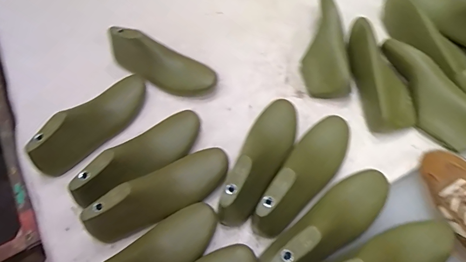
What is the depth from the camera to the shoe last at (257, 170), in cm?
59.5
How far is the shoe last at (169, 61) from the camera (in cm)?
71.9
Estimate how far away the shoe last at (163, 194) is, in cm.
56.5
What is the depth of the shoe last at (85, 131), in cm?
64.1
